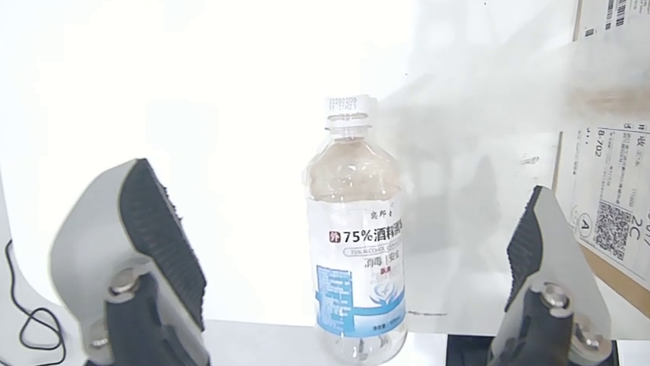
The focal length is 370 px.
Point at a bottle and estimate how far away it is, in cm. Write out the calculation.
Position in the image: (351, 181)
Opposite edges: (309, 234), (401, 228)
Size in pixels = √((401 - 309)² + (234 - 228)²) = 92 px
Real size ≈ 5.7 cm
Depth = focal length × real size / size in pixels = 370 × 5.7 / 92 = 22.9 cm
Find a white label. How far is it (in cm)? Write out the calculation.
Position in the image: (355, 240)
Opposite edges: (312, 269), (403, 266)
Size in pixels = √((403 - 312)² + (269 - 266)²) = 91 px
Real size ≈ 5.6 cm
Depth = focal length × real size / size in pixels = 370 × 5.6 / 91 = 22.8 cm
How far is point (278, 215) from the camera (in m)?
0.295
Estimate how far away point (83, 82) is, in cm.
27.8
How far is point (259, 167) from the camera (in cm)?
28.7
